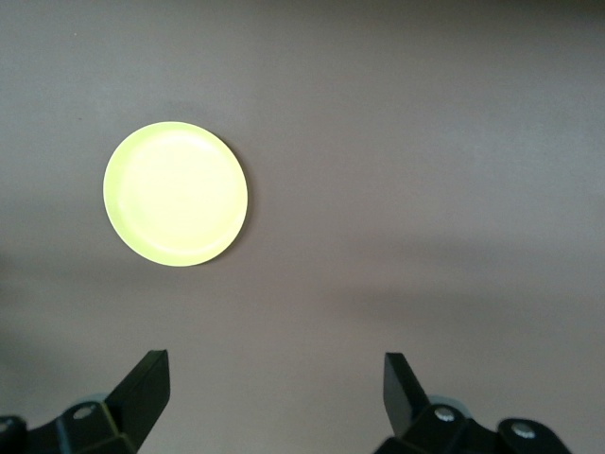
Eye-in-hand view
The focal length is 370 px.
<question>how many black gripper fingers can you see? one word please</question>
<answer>two</answer>
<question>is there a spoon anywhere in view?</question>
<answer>no, there's no spoon in view.</answer>
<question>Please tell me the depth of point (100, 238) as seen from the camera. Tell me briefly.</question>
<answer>493 millimeters from the camera.</answer>
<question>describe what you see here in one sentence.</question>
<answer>a bright yellow-green round plate sits on a plain grey surface, with two black gripper fingers poking in at the bottom.</answer>
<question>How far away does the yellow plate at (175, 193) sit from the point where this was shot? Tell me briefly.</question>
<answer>Depth: 479 millimeters.</answer>
